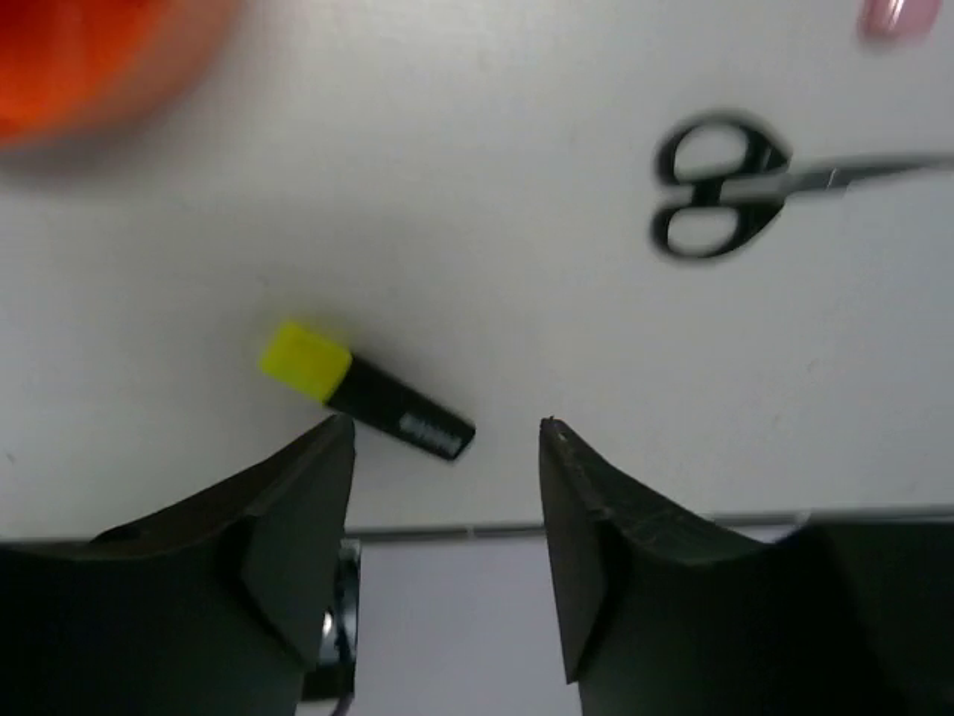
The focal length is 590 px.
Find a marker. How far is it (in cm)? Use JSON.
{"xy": [303, 358], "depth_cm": 25.1}
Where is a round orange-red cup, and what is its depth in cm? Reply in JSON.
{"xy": [84, 63], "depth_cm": 18.2}
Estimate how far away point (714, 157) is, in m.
0.256
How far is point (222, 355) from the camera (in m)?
0.258
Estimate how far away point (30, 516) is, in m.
0.275
